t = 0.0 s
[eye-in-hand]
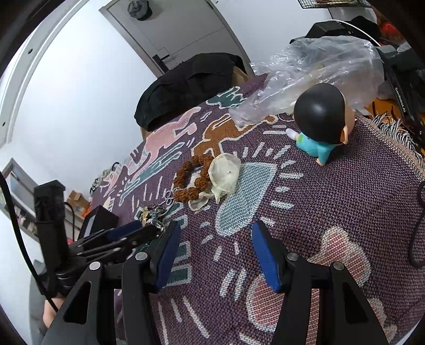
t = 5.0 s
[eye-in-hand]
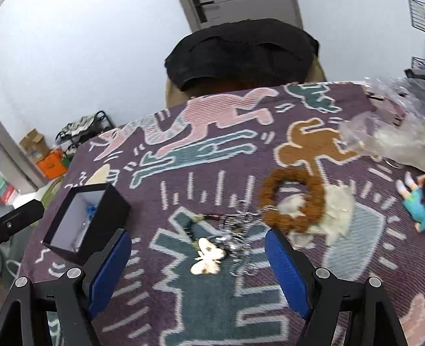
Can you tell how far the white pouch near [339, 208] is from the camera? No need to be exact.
The depth is 19 cm.
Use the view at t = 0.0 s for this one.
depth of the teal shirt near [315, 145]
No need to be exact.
Approximately 15 cm.
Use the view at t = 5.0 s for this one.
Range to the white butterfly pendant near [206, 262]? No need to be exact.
Its depth is about 20 cm.
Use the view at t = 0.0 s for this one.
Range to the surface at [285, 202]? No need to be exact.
16 cm from the camera.
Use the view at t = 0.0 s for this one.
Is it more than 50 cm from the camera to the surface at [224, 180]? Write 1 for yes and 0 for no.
0
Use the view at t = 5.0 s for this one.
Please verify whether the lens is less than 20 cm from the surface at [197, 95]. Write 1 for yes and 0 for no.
0
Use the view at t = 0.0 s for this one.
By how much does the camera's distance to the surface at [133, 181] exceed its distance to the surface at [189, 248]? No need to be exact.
The surface at [133, 181] sits 23 cm further back.
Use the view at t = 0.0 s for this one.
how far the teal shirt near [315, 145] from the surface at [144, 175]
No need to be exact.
Around 38 cm.
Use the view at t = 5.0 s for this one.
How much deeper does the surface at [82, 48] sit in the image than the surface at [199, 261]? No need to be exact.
My estimate is 104 cm.
